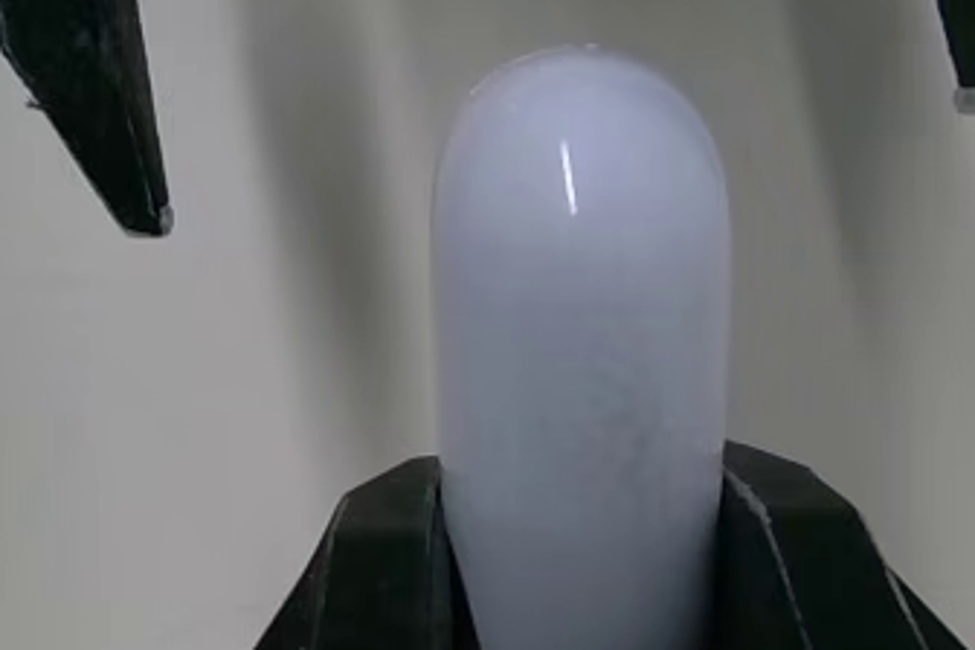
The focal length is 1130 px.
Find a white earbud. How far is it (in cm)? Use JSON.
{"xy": [581, 192], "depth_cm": 7.1}
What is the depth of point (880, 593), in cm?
6.9
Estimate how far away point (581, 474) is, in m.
0.074
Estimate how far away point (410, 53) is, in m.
0.173
